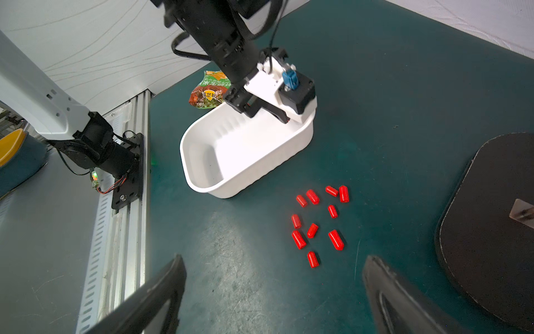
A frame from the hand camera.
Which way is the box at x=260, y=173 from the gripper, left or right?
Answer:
left
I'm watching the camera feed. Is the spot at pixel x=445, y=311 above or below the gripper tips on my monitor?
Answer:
below
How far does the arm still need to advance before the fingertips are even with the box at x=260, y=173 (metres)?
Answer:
approx. 0.227 m
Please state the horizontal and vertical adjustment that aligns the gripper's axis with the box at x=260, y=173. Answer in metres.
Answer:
0.021 m left / 0.076 m down
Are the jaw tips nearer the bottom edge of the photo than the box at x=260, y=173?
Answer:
yes
